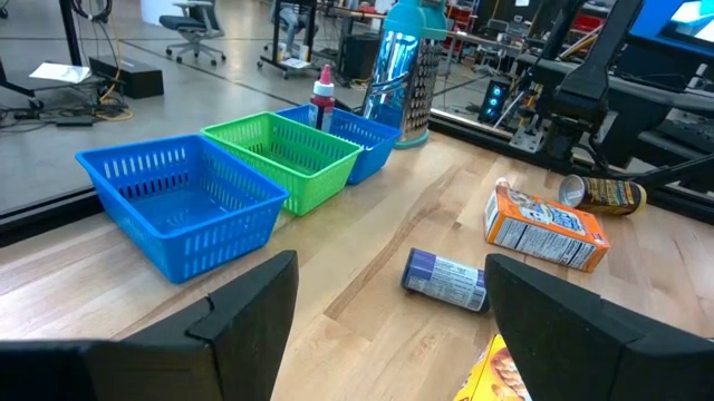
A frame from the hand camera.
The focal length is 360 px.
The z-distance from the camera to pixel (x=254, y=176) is 38.7 centimeters.
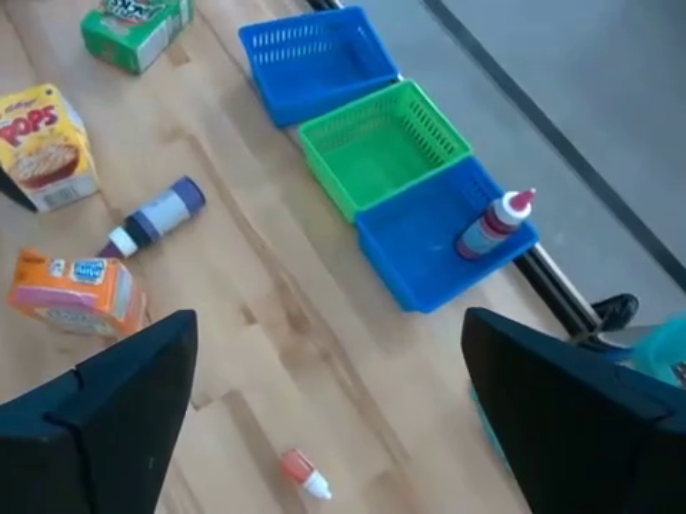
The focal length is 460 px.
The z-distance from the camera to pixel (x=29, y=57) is 50.0 centimeters.
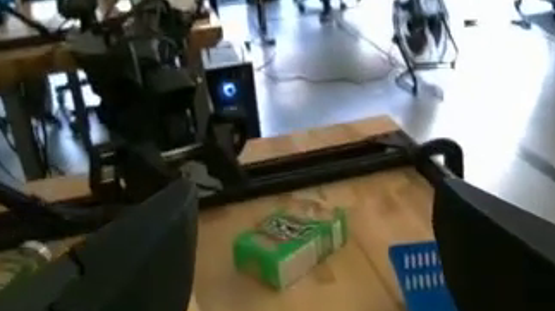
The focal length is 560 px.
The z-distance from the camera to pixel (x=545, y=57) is 347.1 centimeters.
